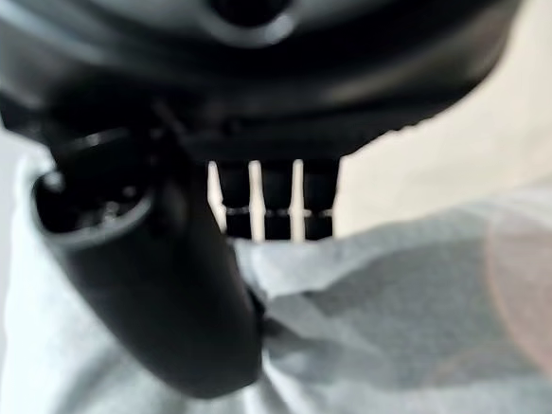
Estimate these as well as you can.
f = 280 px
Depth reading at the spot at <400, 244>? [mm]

about 147mm

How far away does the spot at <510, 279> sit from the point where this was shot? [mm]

about 139mm

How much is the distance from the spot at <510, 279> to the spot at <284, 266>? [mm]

about 110mm

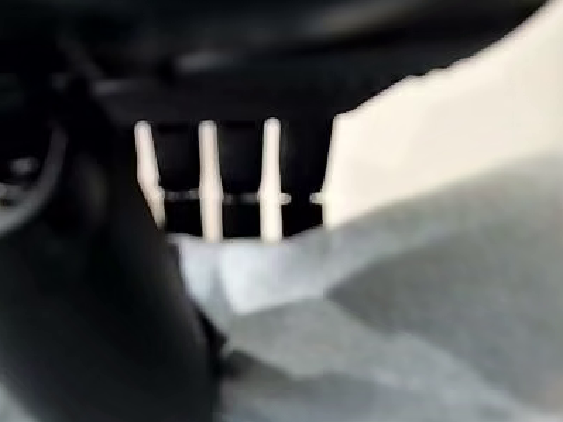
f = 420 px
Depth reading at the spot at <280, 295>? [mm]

about 138mm

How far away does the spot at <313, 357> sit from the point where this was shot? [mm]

about 129mm

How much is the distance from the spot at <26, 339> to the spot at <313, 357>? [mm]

about 85mm

